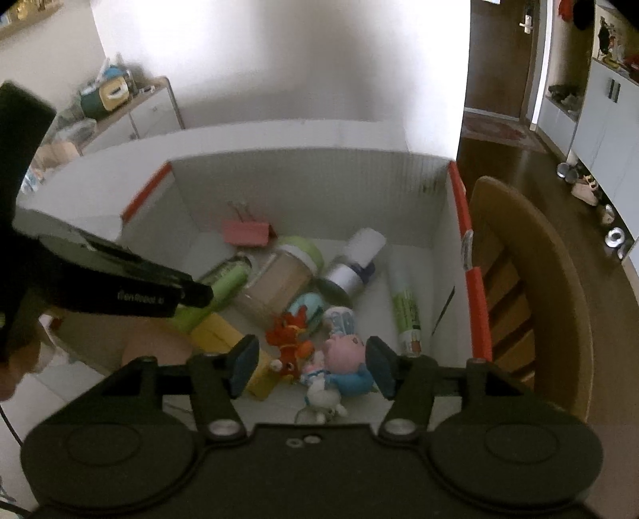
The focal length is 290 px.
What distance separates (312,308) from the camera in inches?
9.08

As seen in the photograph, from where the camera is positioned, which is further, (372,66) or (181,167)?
(372,66)

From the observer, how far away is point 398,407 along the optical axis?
0.06 meters

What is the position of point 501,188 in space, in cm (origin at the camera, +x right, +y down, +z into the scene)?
(21.6, -10.4, 28.0)

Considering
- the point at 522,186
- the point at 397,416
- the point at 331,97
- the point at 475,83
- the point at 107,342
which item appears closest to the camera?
the point at 397,416

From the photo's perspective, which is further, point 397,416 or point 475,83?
point 475,83

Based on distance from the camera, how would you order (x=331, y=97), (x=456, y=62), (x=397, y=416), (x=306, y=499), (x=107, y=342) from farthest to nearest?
(x=331, y=97), (x=456, y=62), (x=107, y=342), (x=397, y=416), (x=306, y=499)

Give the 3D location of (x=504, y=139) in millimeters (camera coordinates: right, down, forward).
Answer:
(1383, -1013, 1631)

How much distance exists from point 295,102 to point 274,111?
9.5 centimetres

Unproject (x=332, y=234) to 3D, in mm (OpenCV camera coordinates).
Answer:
(18, -45, 298)

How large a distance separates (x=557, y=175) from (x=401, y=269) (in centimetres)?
203.8

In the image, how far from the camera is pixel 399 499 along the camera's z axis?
0.124 ft

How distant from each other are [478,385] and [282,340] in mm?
161

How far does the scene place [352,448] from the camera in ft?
0.17

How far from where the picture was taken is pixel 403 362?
9.2cm

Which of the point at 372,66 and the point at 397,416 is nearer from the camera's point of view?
the point at 397,416

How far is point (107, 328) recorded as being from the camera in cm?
18.3

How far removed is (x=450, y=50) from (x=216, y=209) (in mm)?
977

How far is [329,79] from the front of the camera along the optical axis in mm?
874

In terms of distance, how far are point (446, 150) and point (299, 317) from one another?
110.2 cm

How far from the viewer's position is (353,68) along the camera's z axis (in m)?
0.82

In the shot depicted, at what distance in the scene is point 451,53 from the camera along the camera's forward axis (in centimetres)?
69.5

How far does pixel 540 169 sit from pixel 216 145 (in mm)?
1997
